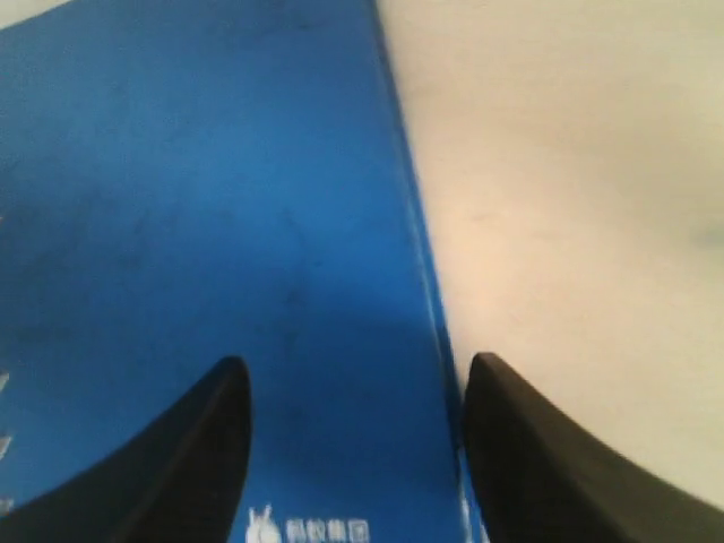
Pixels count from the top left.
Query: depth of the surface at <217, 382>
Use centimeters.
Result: About 10.2cm from the camera.
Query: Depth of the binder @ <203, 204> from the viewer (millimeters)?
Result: Close to 155mm.
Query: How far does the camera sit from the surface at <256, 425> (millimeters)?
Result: Estimated at 134mm.
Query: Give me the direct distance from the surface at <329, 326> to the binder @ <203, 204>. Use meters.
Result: My estimate is 0.052m.
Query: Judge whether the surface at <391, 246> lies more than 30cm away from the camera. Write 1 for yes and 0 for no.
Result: 0
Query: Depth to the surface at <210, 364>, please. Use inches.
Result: Estimated at 5.6in.
